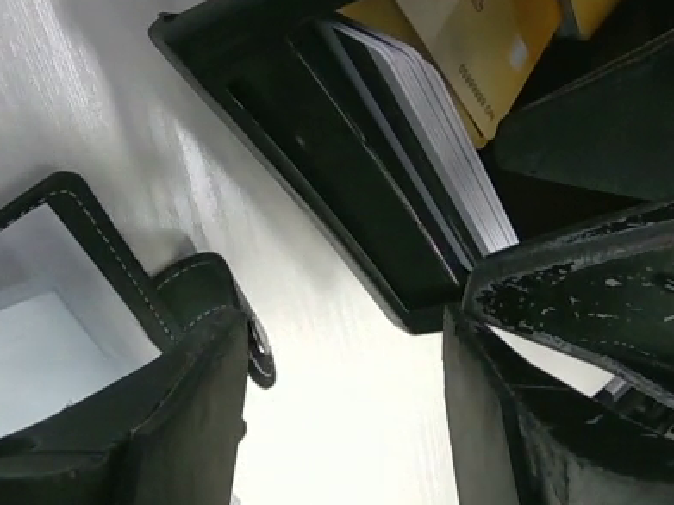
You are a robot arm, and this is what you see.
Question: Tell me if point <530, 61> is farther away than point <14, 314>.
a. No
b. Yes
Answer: b. Yes

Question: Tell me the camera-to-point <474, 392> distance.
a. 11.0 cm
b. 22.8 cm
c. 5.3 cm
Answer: a. 11.0 cm

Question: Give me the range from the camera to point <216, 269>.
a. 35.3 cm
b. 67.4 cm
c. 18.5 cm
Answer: c. 18.5 cm

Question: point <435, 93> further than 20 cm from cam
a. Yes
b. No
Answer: b. No

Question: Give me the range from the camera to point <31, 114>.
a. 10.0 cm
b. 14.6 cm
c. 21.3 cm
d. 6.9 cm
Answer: b. 14.6 cm

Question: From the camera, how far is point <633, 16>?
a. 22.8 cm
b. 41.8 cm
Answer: a. 22.8 cm

